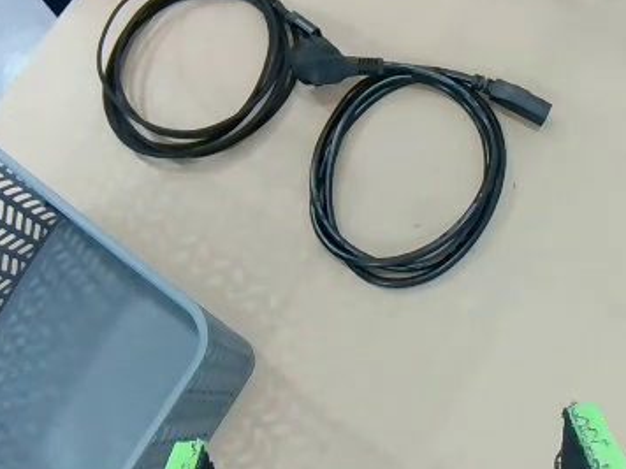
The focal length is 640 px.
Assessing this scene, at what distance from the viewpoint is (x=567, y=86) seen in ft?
1.461

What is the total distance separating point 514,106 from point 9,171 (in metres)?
0.348

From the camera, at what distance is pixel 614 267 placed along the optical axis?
0.406m

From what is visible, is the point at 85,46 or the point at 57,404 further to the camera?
the point at 85,46

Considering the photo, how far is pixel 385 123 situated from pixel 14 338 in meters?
0.338

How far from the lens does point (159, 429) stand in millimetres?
310

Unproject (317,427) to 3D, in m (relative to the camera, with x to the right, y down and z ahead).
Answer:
(0.001, 0.131, 0.417)

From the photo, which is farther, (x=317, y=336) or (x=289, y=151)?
(x=289, y=151)

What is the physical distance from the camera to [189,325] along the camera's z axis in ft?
1.464

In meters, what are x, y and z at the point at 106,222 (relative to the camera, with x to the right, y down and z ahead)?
(-0.164, -0.010, 0.485)

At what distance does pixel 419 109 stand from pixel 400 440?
238 mm

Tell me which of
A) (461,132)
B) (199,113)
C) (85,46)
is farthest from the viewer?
(85,46)

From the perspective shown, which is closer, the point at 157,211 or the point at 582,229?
the point at 582,229

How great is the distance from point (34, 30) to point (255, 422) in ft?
5.368

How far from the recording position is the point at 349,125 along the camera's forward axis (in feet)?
1.523

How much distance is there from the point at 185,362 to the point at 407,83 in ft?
0.859

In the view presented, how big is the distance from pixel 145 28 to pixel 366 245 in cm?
27.7

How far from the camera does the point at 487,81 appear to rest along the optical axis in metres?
0.439

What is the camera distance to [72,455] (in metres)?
0.438

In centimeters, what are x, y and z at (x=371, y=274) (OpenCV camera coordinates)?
(4.0, 2.7, 42.9)

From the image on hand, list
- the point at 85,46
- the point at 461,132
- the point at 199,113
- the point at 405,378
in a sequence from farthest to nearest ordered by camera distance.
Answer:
the point at 85,46
the point at 199,113
the point at 461,132
the point at 405,378

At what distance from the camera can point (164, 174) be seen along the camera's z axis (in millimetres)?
485

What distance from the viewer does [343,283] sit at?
438mm
